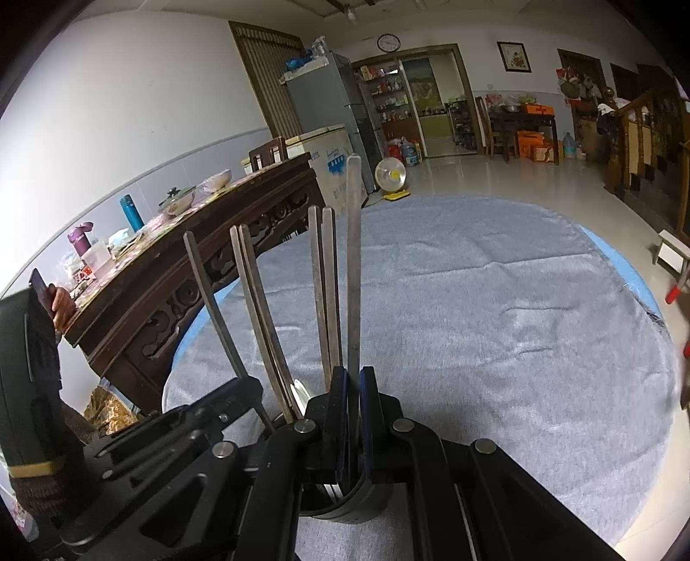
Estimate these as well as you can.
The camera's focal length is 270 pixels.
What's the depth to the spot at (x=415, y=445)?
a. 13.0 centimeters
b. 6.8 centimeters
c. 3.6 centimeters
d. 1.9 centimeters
b. 6.8 centimeters

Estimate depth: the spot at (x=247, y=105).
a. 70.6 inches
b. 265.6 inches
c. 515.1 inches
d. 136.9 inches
a. 70.6 inches

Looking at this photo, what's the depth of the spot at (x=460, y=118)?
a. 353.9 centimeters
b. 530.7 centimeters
a. 353.9 centimeters

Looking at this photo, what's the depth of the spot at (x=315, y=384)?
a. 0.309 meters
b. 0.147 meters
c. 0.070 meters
a. 0.309 meters

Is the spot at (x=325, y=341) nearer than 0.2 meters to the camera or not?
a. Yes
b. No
a. Yes

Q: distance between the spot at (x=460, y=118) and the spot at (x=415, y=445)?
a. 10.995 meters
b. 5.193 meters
b. 5.193 meters

